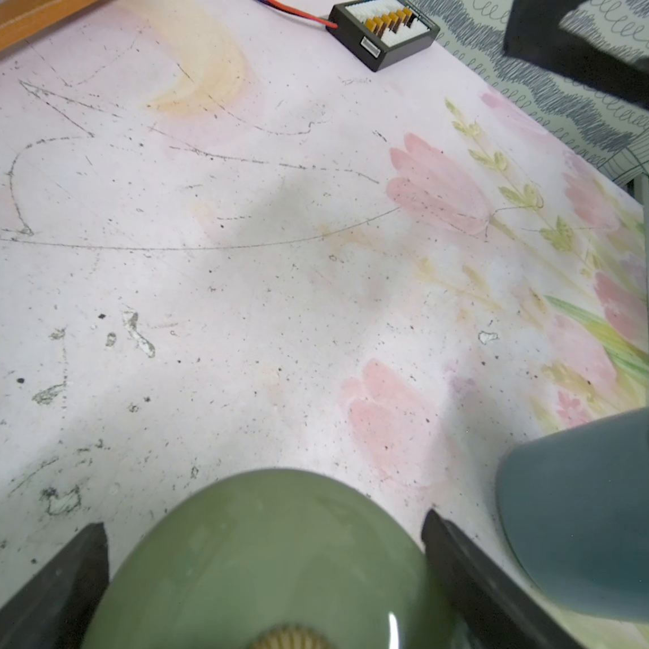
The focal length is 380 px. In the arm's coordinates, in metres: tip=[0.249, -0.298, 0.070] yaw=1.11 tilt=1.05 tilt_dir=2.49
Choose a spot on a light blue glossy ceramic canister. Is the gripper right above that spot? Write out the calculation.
Light blue glossy ceramic canister: pixel (639, 540)
Spot straight below the gripper: (221, 557)
Offset right in the image ≈ 0.141 m
Offset up in the image ≈ 0.003 m
Image right, in the arm's axes = (cos(yaw), sin(yaw)) = (cos(1.11), sin(1.11)) = (0.445, 0.896)
Image up, in the arm's axes = (-sin(yaw), cos(yaw)) = (-0.896, 0.445)
Move = offset right * image right + offset up * image up = 0.141 * (0.445, 0.896) + 0.003 * (-0.896, 0.445) = (0.060, 0.128) m
Target = tip + move = (0.249, -0.298) + (0.060, 0.128) = (0.309, -0.170) m
Distance to move = sqrt(0.060^2 + 0.128^2) = 0.141 m
Lined up (within 0.02 m)? 0.141 >= 0.02, so no
